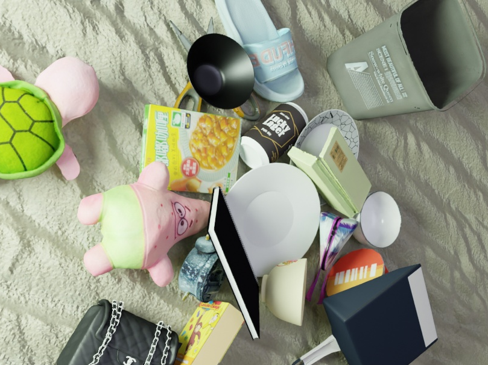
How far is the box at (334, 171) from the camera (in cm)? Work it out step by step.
Endpoints: (291, 147), (359, 212)
Real size ≈ 17.1 cm
Apparent size = √((359 − 291)² + (212 − 147)²) = 94 px
Focal length ≈ 550 px
Distance from the camera = focal length × real size ÷ apparent size = 550 × 17.1 ÷ 94 = 100.1 cm
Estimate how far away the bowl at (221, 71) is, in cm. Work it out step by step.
Endpoints: (220, 33), (220, 108)
Real size ≈ 12.3 cm
Apparent size = 108 − 33 = 75 px
Distance from the camera = focal length × real size ÷ apparent size = 550 × 12.3 ÷ 75 = 90.2 cm
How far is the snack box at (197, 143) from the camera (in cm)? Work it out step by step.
Endpoints: (141, 149), (238, 148)
Real size ≈ 15.9 cm
Apparent size = √((238 − 141)² + (149 − 148)²) = 97 px
Distance from the camera = focal length × real size ÷ apparent size = 550 × 15.9 ÷ 97 = 90.2 cm
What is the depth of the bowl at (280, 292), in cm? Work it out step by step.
Endpoints: (302, 258), (297, 325)
Real size ≈ 11.9 cm
Apparent size = √((302 − 297)² + (325 − 258)²) = 67 px
Distance from the camera = focal length × real size ÷ apparent size = 550 × 11.9 ÷ 67 = 97.7 cm
